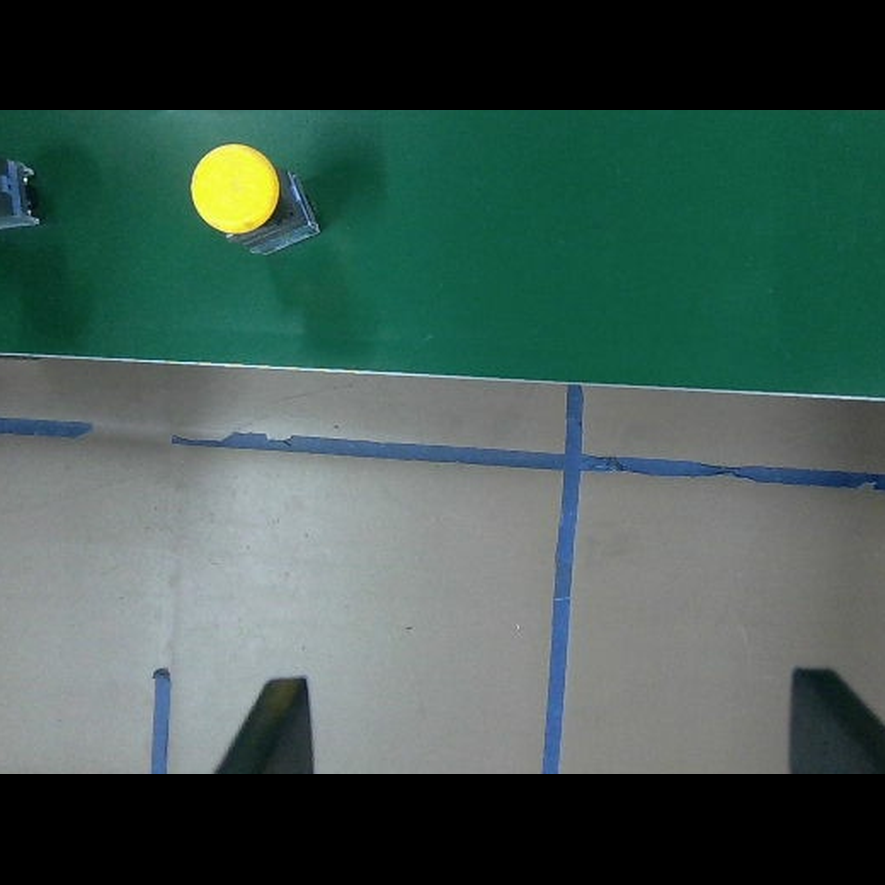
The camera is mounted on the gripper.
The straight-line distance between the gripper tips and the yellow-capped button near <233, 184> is 278 mm.
